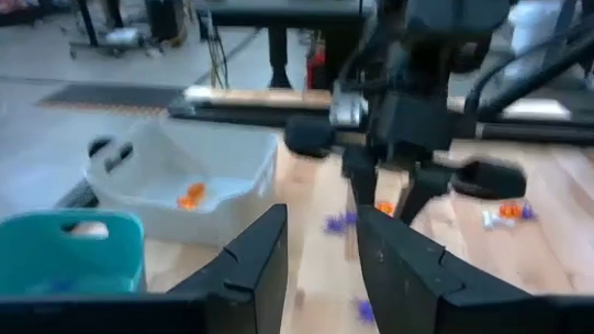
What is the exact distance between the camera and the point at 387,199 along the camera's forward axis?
0.46 m

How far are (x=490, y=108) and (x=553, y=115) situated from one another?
0.15 meters

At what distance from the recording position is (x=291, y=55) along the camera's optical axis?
3.31 metres

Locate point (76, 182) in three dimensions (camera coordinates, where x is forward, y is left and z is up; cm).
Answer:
(193.7, 121.9, -8.8)

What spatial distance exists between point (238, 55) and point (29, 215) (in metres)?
3.54

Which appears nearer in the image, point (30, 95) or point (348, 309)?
point (348, 309)

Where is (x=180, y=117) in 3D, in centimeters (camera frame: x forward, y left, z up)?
(64.0, 21.1, 9.1)

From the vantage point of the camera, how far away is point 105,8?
396.9 cm

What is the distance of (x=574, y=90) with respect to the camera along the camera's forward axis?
2.96m

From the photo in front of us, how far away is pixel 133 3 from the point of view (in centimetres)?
447.4

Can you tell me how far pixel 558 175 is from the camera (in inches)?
19.56

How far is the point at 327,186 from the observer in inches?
19.06

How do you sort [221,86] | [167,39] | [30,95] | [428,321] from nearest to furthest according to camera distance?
[428,321] < [221,86] < [30,95] < [167,39]

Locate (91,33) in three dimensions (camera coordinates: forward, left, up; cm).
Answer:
(390.8, 231.5, 150.3)

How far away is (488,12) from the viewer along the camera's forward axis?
0.22m

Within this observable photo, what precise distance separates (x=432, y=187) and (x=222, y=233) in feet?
0.70

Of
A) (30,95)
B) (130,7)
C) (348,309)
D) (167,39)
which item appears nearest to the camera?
(348,309)

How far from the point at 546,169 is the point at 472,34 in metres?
0.39

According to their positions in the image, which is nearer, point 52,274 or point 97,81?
point 52,274

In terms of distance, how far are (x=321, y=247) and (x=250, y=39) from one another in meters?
4.08

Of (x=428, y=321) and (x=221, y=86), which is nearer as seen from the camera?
(x=428, y=321)

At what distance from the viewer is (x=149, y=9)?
3875 millimetres

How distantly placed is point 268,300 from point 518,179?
0.842 feet
